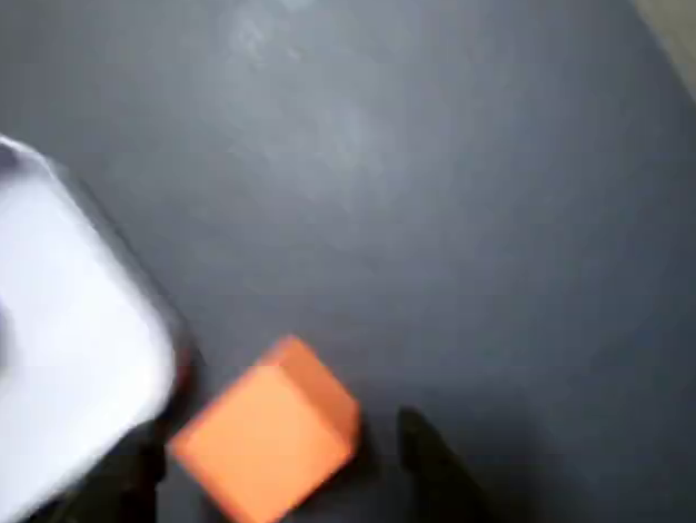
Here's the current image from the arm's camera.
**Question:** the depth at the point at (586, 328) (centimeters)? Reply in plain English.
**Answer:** The camera sees the point at (586, 328) at a depth of 11.7 centimeters.

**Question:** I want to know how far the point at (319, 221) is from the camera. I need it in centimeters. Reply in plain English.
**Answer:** The z-distance from the camera to the point at (319, 221) is 11.5 centimeters.

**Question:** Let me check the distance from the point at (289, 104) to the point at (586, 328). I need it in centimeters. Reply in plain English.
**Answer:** The distance separating the point at (289, 104) and the point at (586, 328) is roughly 11.1 centimeters.

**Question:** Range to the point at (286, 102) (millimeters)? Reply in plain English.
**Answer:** In this image, the depth of the point at (286, 102) is roughly 112 millimeters.

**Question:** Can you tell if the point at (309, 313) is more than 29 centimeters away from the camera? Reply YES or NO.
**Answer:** NO

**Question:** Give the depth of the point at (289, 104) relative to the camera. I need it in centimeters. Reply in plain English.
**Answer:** The camera sees the point at (289, 104) at a depth of 11.2 centimeters.

